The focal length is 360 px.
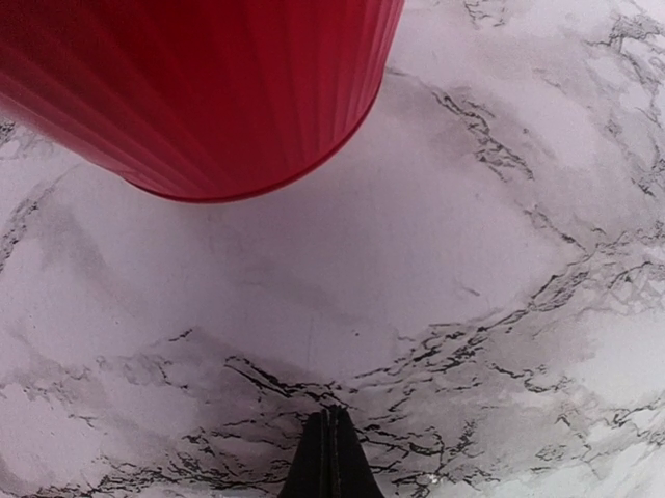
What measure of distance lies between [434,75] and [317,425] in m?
0.11

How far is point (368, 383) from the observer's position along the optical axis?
9.7 cm

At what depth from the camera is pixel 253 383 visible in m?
0.10

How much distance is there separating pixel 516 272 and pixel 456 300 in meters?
0.02

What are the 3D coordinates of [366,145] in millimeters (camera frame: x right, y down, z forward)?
(13, -30, 103)

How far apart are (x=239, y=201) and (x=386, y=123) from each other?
0.05 metres

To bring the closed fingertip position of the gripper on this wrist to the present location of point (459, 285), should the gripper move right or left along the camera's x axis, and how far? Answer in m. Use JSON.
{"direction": "right", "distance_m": 0.039}

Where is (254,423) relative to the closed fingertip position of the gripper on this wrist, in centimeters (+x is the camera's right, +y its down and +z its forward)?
(-2.2, 0.0, 0.1)

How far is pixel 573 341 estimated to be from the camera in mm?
100

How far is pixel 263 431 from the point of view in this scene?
95 mm

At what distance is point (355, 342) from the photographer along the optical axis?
0.321 ft

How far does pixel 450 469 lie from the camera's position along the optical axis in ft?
0.31

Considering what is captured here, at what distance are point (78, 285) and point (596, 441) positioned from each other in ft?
0.64

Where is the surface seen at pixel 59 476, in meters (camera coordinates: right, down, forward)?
(-0.100, 0.087, 0.090)

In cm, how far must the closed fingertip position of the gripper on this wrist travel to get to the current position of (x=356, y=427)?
0.9

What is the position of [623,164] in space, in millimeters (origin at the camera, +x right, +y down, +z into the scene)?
(121, -33, 106)

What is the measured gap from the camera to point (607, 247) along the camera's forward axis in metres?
0.10

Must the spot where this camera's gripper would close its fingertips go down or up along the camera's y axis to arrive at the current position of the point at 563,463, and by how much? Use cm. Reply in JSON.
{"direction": "down", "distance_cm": 2.9}

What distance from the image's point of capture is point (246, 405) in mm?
96

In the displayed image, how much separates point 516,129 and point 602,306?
71 millimetres

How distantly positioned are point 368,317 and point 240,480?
6.6 cm

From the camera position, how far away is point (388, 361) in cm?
9.8
